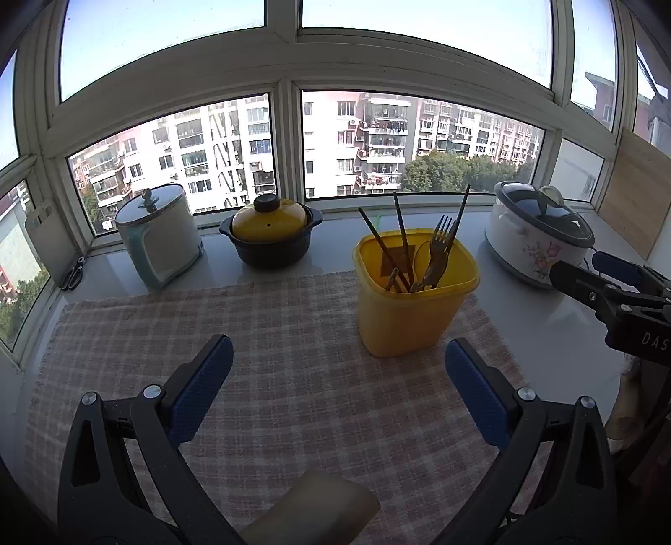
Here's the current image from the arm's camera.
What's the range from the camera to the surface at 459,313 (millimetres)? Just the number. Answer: 396
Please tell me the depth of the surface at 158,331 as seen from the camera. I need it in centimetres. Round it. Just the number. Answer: 35
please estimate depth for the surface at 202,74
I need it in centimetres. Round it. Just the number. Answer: 35
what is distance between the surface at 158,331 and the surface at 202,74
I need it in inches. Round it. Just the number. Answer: 19
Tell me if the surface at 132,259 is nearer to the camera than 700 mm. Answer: Yep
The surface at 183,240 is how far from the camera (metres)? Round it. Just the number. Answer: 0.45
